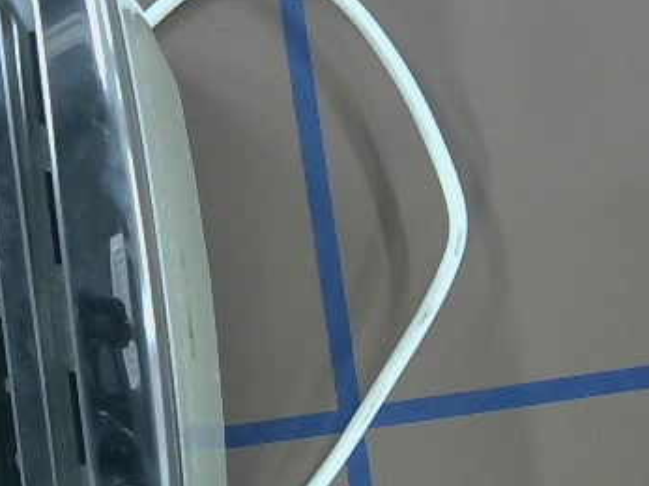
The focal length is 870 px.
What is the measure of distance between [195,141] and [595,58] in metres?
0.177

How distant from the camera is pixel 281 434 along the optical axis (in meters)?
0.372

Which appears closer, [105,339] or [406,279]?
[105,339]

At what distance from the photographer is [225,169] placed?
1.236 ft

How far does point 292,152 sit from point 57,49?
0.187 metres

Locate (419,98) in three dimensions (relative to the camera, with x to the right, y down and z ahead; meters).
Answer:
(0.039, -0.060, 0.367)

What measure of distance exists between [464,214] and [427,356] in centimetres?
6.3

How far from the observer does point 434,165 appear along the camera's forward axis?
0.381 meters

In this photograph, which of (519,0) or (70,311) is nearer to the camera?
(70,311)

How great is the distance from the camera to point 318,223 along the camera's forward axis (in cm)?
37.8

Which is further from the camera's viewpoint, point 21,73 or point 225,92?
point 225,92

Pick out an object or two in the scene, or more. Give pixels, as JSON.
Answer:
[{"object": "white cord", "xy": [455, 232]}]

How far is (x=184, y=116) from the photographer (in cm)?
37.5

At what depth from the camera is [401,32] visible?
383mm

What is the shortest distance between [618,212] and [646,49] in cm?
7.2

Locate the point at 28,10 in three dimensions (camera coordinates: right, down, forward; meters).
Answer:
(-0.068, -0.053, 0.201)

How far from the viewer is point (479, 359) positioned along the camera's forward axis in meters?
0.377

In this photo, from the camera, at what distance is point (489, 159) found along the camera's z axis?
0.382 m
